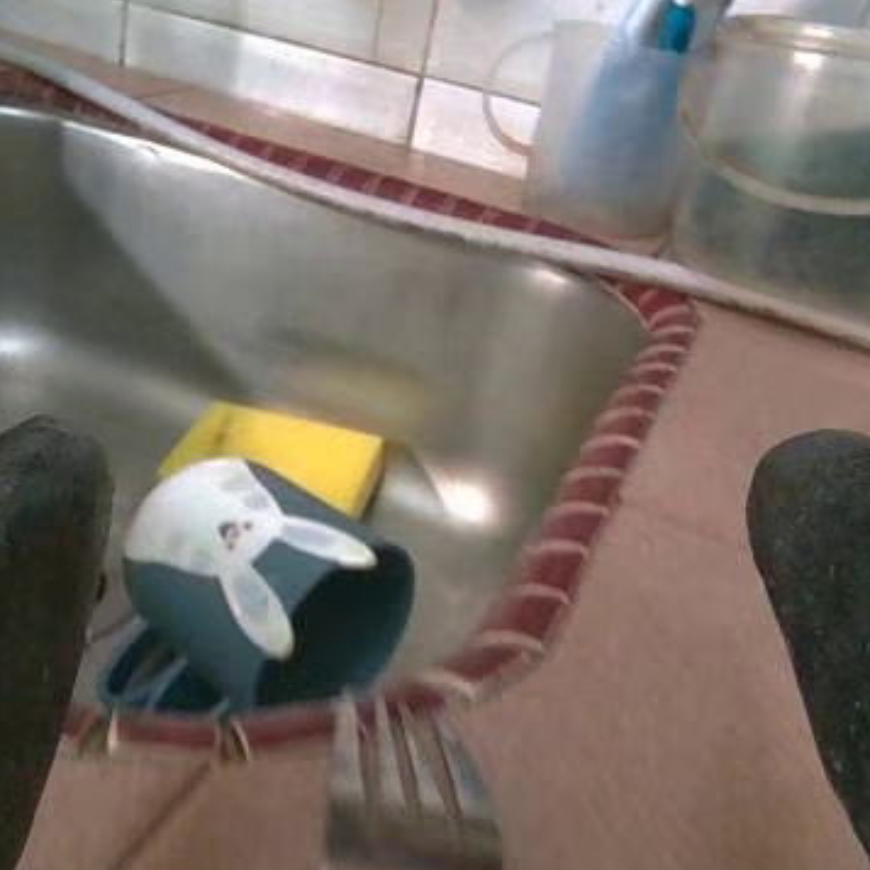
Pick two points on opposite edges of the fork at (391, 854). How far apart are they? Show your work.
True size ≈ 2.5 cm
Opposite edges: (325, 854), (500, 854)
Size in the image = 500 − 325 = 175 px
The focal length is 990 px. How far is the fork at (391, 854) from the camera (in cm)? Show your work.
Distance from the camera = focal length × true size / size in the image = 990 × 2.5 / 175 = 14.1 cm
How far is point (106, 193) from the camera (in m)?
0.50
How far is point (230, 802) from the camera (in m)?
0.14
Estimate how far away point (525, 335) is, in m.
0.41
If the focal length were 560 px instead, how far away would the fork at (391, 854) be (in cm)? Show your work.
Distance from the camera = focal length × true size / size in the image = 560 × 2.5 / 175 = 8.0 cm
